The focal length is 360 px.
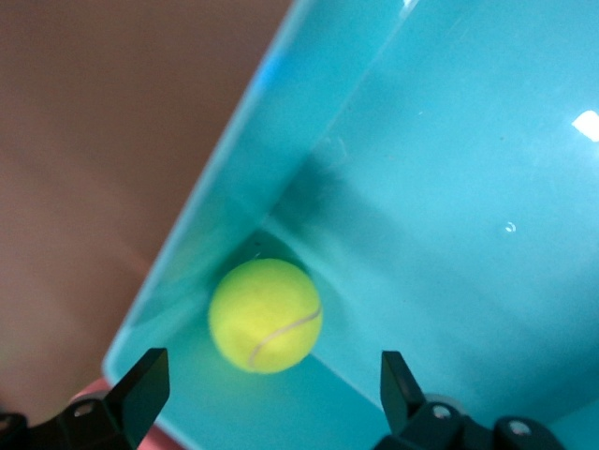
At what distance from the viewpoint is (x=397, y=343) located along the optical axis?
266 millimetres

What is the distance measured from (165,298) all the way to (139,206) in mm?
126

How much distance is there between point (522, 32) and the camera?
18.3 centimetres

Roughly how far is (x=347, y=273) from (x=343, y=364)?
76 millimetres

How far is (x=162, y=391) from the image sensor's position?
5.55 inches

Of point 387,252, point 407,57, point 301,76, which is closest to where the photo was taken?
point 301,76

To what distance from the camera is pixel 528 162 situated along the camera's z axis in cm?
20.2

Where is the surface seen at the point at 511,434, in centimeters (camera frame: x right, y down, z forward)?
(5.4, 5.4, 9.3)

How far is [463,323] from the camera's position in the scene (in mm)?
248

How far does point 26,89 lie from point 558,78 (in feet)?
1.235

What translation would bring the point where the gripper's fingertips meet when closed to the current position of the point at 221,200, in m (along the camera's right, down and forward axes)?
(-0.030, -0.073, 0.018)

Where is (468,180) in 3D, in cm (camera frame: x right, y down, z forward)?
(10.0, -2.8, 21.7)

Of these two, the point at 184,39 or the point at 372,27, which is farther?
the point at 184,39

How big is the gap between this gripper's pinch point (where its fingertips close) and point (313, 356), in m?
0.118

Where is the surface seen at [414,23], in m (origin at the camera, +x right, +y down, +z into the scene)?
(0.061, -0.110, 0.195)

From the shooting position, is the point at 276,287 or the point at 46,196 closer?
the point at 276,287

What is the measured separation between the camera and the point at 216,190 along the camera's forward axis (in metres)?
0.172

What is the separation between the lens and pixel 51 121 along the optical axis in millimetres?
299

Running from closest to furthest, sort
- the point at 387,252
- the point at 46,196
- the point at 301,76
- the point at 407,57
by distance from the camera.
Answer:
the point at 301,76, the point at 407,57, the point at 387,252, the point at 46,196

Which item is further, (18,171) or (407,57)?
(18,171)

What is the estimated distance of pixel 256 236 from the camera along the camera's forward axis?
0.871ft

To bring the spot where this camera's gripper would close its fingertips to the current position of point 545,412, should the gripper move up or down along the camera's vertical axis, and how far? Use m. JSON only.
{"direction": "down", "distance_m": 0.069}

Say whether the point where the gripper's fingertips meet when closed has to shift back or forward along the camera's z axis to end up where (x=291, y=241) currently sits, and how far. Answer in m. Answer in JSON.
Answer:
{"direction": "forward", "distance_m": 0.098}

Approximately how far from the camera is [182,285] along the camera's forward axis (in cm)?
21.1

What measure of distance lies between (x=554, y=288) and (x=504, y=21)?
0.157 meters

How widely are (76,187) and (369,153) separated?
25.6 centimetres

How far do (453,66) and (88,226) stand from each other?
12.46 inches
